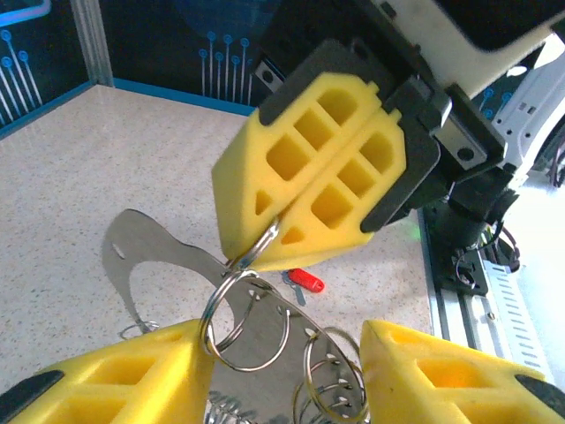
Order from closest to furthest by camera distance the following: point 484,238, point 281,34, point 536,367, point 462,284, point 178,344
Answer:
point 178,344 < point 281,34 < point 536,367 < point 462,284 < point 484,238

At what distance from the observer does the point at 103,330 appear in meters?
0.352

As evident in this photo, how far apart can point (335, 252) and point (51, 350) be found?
355mm

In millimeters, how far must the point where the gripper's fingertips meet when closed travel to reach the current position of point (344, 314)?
331

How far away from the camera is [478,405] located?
57 mm

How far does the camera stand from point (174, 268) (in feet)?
1.385

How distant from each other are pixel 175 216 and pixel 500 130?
1.407 feet

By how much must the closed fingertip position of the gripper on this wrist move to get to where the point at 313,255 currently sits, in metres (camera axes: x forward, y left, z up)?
(0.007, -0.008, 0.021)

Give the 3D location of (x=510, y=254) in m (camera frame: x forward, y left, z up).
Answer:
(0.512, -0.343, -0.065)

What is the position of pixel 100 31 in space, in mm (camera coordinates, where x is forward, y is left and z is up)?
(747, 400, 396)

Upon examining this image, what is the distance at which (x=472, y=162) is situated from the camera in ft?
0.443

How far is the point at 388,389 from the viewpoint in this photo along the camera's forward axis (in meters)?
0.071

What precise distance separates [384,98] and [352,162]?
1.01 inches

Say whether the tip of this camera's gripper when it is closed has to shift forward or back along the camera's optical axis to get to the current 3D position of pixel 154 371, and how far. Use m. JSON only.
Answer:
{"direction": "back", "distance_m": 0.028}

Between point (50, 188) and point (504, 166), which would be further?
point (50, 188)

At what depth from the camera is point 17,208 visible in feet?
1.515

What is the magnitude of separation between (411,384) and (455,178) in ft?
0.355

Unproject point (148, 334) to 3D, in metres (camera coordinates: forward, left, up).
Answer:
(0.080, 0.031, -0.029)

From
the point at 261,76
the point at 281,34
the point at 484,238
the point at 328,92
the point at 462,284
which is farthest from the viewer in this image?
the point at 484,238

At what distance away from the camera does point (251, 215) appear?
3.58 inches

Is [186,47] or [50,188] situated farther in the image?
[186,47]

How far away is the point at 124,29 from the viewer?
748 millimetres

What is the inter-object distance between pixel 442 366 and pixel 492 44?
0.088 meters

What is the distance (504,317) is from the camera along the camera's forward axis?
426mm

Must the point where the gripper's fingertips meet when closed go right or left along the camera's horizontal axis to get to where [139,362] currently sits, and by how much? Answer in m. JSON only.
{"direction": "left", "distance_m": 0.031}

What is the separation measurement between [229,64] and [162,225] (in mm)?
439

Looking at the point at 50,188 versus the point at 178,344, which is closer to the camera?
the point at 178,344
